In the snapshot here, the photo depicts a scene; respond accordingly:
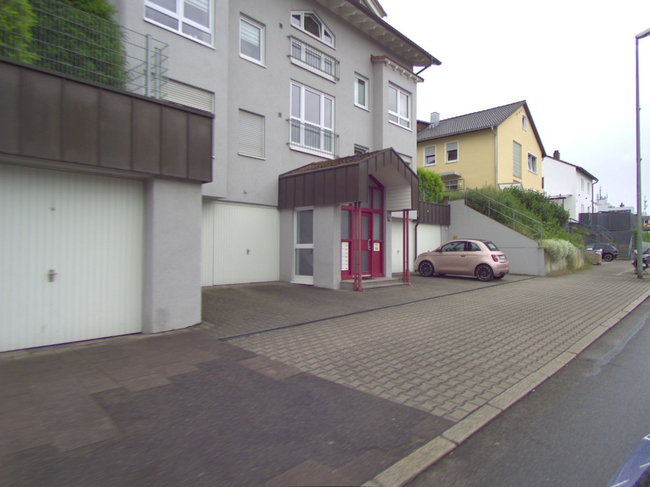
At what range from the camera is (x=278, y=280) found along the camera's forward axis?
12.9 metres

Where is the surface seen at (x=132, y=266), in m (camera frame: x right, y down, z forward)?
(-2.99, 0.34, 6.35)

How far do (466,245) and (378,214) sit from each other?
4049 millimetres

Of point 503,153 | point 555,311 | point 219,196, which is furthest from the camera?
point 503,153

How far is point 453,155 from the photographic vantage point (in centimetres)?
2997

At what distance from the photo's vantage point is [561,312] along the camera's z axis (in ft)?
26.8

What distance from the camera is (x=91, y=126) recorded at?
17.9 feet

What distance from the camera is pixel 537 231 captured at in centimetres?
1896

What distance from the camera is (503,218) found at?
63.3ft

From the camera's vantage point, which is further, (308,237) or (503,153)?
(503,153)

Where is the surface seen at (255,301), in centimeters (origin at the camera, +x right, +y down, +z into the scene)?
(-152, 123, 894)

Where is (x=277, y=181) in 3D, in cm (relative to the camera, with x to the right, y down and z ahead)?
(-151, -191, 1286)

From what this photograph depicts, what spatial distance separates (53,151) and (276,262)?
8.20 meters

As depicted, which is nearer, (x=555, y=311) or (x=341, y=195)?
(x=555, y=311)

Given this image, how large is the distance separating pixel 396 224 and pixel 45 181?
1412 centimetres

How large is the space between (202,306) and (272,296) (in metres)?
1.90

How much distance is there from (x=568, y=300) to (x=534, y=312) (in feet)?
8.47

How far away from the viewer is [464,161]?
27928 mm

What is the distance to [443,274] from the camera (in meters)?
17.1

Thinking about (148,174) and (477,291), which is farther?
(477,291)

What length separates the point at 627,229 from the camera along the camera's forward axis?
4152 centimetres

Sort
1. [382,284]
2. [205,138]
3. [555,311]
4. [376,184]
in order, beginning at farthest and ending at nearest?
[376,184], [382,284], [555,311], [205,138]

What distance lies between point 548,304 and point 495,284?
3972 millimetres
